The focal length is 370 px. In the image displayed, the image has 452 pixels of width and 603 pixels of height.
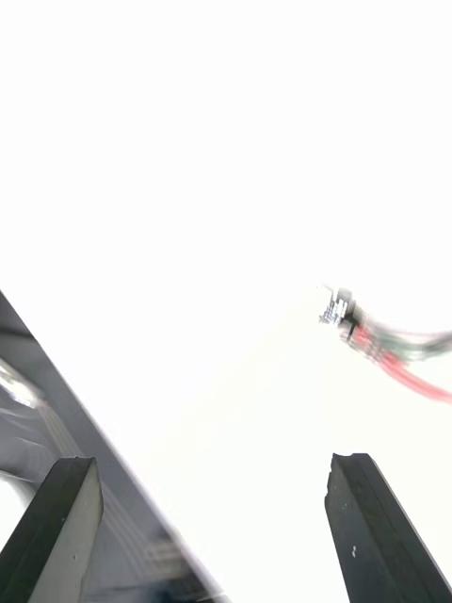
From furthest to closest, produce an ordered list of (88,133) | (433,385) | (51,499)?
(88,133), (433,385), (51,499)

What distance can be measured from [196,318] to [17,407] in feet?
1.122

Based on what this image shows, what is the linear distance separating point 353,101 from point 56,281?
372 millimetres

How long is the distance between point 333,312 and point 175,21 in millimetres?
321

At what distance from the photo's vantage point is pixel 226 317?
36.6 centimetres

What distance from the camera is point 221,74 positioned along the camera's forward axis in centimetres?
34.6

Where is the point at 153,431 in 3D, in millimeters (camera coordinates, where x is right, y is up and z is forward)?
(-78, -148, 412)

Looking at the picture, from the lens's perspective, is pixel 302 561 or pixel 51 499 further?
pixel 302 561

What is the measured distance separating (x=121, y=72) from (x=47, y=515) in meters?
0.424

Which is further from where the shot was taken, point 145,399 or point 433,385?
point 145,399

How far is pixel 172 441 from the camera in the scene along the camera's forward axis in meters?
0.403

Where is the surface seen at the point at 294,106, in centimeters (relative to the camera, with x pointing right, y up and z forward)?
(6.3, 17.1, 32.4)

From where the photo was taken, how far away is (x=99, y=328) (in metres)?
0.429

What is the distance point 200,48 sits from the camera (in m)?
0.352

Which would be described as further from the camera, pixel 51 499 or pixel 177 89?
pixel 177 89

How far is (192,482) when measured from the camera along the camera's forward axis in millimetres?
397

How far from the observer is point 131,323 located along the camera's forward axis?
0.410 metres

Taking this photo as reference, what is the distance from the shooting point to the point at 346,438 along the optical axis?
33.0 cm

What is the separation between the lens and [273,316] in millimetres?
347

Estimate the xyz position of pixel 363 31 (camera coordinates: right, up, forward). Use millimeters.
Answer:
(115, 219, 298)

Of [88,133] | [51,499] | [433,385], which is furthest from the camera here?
[88,133]

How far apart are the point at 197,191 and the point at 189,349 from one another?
160 millimetres

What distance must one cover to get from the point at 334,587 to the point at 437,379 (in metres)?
0.225
